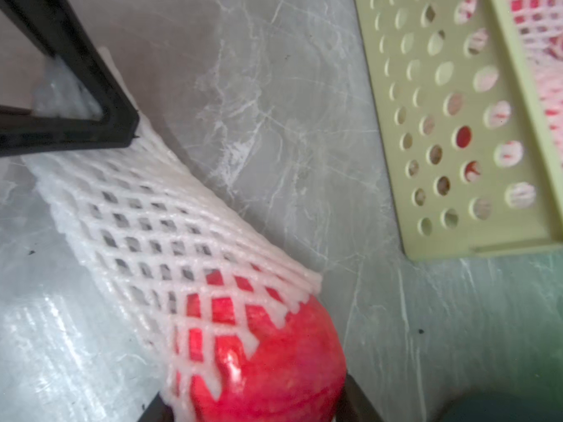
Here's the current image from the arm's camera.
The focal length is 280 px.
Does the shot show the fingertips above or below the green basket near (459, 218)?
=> Below.
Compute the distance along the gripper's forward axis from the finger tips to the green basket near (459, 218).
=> About 52 millimeters.
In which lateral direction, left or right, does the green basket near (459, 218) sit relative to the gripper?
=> Right.
